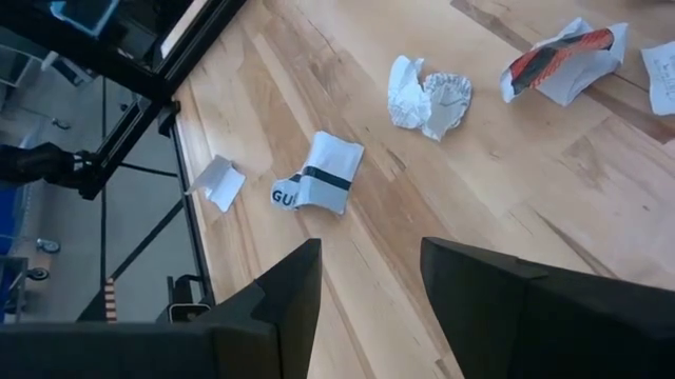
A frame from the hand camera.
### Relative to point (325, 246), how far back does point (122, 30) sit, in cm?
190

